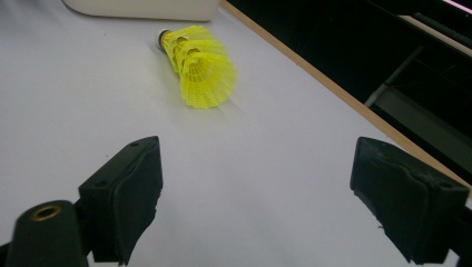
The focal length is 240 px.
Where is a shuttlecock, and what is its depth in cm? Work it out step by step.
Position in the image: (202, 65)
Opposite edges: (183, 29), (218, 103)
Size in pixels = √((218 - 183)² + (103 - 29)²) = 82 px
Actual size ≈ 9.2 cm
Depth = focal length · actual size / size in pixels = 240 · 9.2 / 82 = 26.9 cm
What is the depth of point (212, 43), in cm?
26.2
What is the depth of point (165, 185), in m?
0.192
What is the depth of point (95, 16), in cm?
33.0
